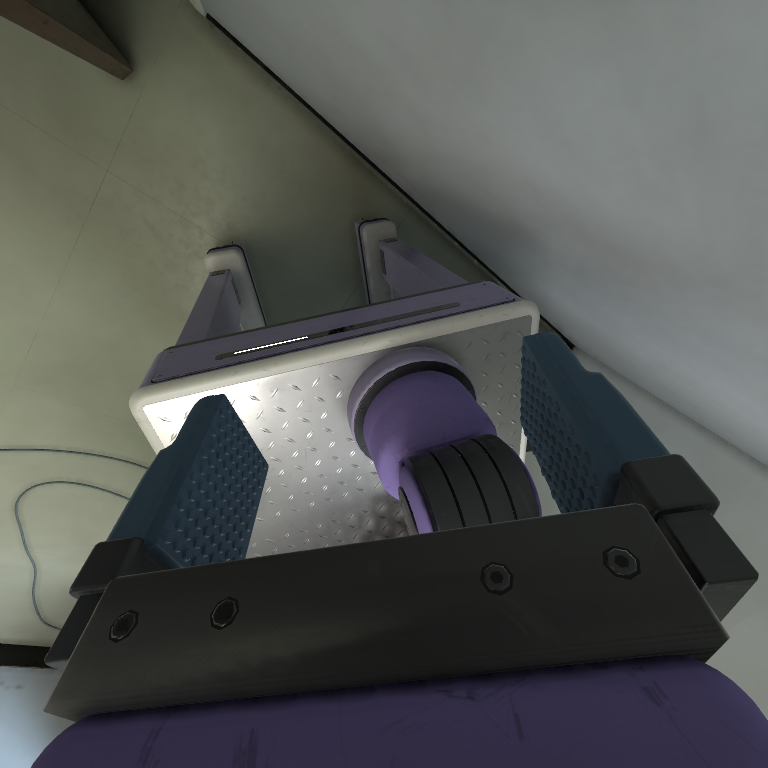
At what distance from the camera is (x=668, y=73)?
22.9 cm

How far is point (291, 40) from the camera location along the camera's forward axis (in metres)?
0.667

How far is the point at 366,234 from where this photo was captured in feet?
3.827

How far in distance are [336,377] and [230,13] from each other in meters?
0.835

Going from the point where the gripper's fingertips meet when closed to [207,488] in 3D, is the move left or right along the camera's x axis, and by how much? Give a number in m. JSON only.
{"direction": "left", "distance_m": 0.048}

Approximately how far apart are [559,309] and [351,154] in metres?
0.825

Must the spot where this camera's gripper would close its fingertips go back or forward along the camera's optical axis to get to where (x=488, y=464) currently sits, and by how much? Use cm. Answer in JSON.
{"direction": "forward", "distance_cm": 24.0}

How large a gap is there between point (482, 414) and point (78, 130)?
1316mm

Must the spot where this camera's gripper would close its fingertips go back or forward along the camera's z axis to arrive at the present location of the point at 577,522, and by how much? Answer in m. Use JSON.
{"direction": "back", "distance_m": 0.070}

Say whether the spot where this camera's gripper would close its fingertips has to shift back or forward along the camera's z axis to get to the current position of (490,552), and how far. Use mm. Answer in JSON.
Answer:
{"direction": "back", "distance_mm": 71}

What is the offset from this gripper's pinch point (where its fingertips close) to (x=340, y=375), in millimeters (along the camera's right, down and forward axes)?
(-58, -20, 393)

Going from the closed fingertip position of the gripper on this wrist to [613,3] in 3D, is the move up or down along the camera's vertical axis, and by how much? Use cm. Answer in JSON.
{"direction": "up", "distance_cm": 22.2}

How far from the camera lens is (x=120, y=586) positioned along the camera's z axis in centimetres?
6.9

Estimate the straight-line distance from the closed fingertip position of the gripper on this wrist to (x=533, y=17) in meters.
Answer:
0.308

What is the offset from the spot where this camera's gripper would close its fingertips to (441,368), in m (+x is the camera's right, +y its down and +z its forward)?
(0.078, -0.029, 0.381)

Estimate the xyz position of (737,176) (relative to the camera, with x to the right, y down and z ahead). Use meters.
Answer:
(0.242, -0.142, 0.261)

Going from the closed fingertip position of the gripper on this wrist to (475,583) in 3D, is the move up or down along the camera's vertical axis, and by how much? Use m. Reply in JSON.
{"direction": "down", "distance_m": 0.021}

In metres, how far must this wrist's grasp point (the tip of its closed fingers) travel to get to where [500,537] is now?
0.074

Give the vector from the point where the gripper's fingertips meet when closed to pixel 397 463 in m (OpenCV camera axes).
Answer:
(0.017, 0.084, 0.314)

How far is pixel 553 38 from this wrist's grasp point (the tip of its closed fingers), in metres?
0.306
